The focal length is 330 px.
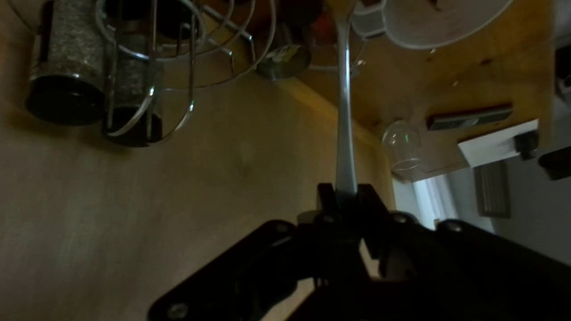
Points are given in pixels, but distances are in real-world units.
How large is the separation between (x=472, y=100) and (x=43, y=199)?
2.603 feet

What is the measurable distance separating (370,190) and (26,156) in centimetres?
25.4

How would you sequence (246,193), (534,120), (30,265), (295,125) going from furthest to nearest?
(534,120), (295,125), (246,193), (30,265)

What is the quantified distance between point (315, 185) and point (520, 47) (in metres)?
0.435

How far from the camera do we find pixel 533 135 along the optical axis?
920 mm

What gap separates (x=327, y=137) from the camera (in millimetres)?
641

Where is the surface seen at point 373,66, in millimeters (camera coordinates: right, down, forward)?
(155, -174, 593)

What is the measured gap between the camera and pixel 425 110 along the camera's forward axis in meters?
0.764

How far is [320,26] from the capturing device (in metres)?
0.470

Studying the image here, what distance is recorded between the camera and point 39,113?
0.736 ft

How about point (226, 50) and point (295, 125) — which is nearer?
point (226, 50)

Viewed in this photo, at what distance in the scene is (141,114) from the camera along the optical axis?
249 millimetres

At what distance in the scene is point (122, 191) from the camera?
0.976ft

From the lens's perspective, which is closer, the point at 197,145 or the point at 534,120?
the point at 197,145

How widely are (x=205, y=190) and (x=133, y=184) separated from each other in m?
0.084

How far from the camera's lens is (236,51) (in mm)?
486

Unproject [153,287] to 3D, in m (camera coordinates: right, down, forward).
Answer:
(-0.122, 0.114, 0.298)

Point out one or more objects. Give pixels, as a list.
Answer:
- handle (345,111)
